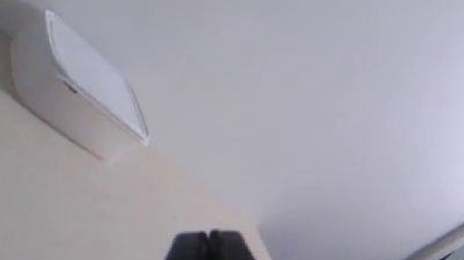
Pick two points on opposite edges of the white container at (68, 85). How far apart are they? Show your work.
True size ≈ 19.5 cm
Edge pixels: (15, 36), (134, 145)
Size in the image = √((134 − 15)² + (145 − 36)²) = 161 px
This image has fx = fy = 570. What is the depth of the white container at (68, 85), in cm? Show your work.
Depth = focal length × true size ÷ size in the image = 570 × 19.5 ÷ 161 = 69.0 cm
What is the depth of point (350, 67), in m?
0.914
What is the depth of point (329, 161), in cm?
107.2
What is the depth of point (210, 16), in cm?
78.6
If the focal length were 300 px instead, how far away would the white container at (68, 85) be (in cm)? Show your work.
Depth = focal length × true size ÷ size in the image = 300 × 19.5 ÷ 161 = 36.3 cm
